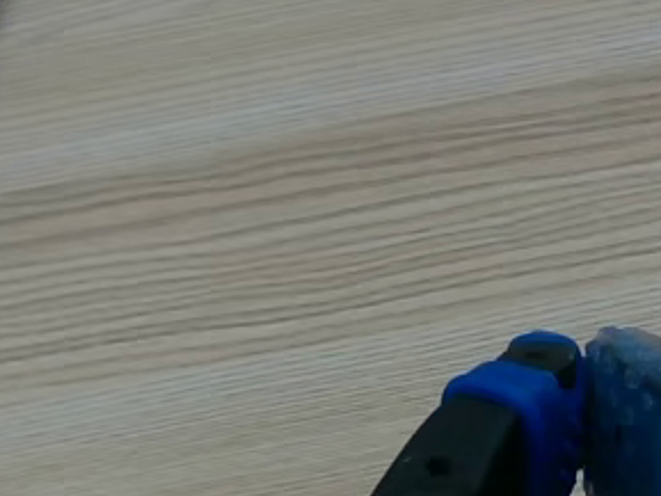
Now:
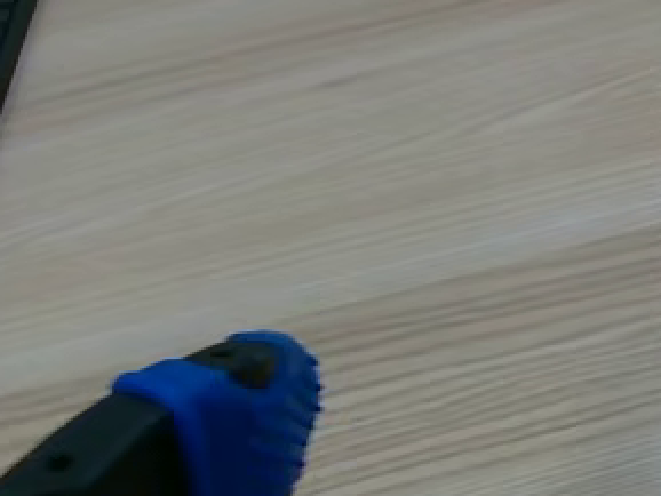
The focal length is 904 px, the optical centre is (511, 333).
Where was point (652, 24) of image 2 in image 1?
out of view
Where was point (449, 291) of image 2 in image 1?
[524, 102]
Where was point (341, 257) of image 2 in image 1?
[405, 61]
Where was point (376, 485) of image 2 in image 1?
[437, 300]
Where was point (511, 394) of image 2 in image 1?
[590, 213]
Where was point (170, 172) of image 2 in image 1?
out of view
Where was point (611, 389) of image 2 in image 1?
out of view
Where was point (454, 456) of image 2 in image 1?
[524, 274]
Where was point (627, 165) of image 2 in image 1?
out of view
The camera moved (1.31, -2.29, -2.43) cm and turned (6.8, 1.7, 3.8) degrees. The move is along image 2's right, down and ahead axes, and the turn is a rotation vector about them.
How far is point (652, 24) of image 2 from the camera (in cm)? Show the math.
Match in image 1: out of view, so can't triangulate
Depth by eye ≈ 39.5 cm
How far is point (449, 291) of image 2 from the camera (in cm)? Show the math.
Match in image 1: (524, 102)
Lens distortion: small
Without the rotation = (524, 102) rotated by (-6.8, -1.7, -3.8) degrees = (486, 214)
Shift in y = 214 − 291 = -77 px
Pixels from centre = 214 − 333 = -119 px
Depth = (focal length × move down − pixels from centre × move ahead) ÷ shift = (904 × (-2.29) − (-119) × (-2.43)) ÷ (-77) = (-2070.16 − 289.17) ÷ (-77) = -2359.33 ÷ (-77) = 30.6 cm
